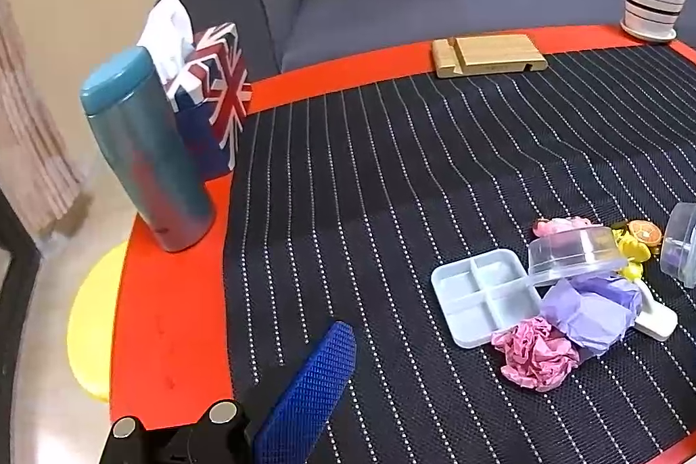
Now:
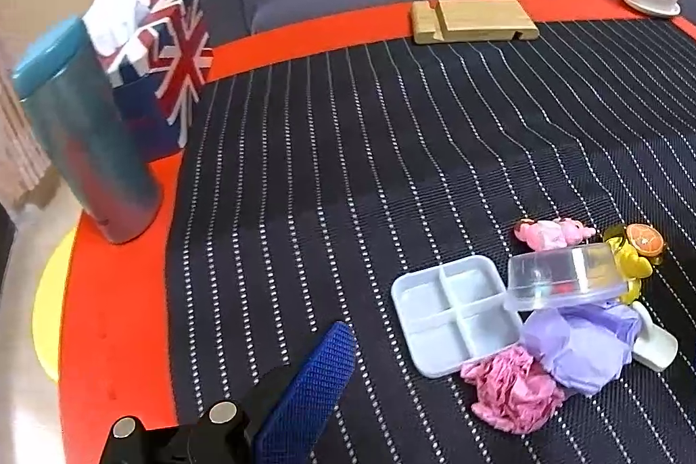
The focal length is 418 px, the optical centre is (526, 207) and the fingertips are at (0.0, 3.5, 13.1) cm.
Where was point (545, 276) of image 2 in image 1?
[557, 253]
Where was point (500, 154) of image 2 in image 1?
[517, 168]
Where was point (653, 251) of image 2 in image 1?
[653, 242]
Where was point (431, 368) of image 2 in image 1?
[466, 340]
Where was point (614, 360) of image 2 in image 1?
[619, 322]
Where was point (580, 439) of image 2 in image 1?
[594, 397]
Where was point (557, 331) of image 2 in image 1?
[570, 300]
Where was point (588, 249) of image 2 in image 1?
[594, 233]
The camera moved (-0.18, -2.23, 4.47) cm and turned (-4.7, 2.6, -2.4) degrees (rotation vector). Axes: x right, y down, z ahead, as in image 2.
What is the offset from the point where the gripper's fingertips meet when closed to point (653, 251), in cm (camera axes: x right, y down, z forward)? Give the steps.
In image 1: (653, 242)
Lens distortion: small
With the camera's turn undone = (653, 242) rotated by (4.7, -2.6, 2.4) degrees = (631, 212)
Shift in y = 212 - 251 = -39 px
Pixels from centre = 212 - 207 = 5 px
Depth = (focal length · move down - pixels from centre · move ahead) / shift = (418 · (-2.23) - 5 · 4.47) / (-39) = (-932.14 - 22.35) / (-39) = -954.49 / (-39) = 24.5 cm
Right of the camera ≈ 7.8 cm
Down from the camera ≈ 2.7 cm
Offset = (right, down, depth) - fingertips = (7.8, 2.7, 24.5) - (0.0, 3.5, 13.1) = (7.8, -0.8, 11.4) cm
If I closed now, would that point be between the fingertips? no
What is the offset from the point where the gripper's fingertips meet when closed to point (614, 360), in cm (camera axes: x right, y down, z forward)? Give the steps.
In image 1: (619, 322)
Lens distortion: small
With the camera's turn undone = (619, 322) rotated by (4.7, -2.6, 2.4) degrees = (594, 288)
Shift in y = 288 - 360 = -72 px
Pixels from centre = 288 - 207 = 81 px
Depth = (focal length · move down - pixels from centre · move ahead) / shift = (418 · (-2.23) - 81 · 4.47) / (-72) = (-932.14 - 362.07) / (-72) = -1294.21 / (-72) = 18.0 cm
Right of the camera ≈ 4.0 cm
Down from the camera ≈ 7.0 cm
Offset = (right, down, depth) - fingertips = (4.0, 7.0, 18.0) - (0.0, 3.5, 13.1) = (4.0, 3.5, 4.9) cm
If I closed now, would that point be between the fingertips? no
